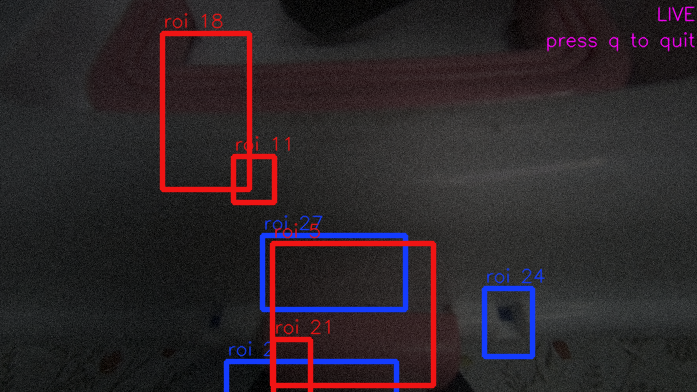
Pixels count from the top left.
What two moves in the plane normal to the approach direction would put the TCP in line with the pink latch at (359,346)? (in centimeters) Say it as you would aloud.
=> zero centimetres right, three centimetres up
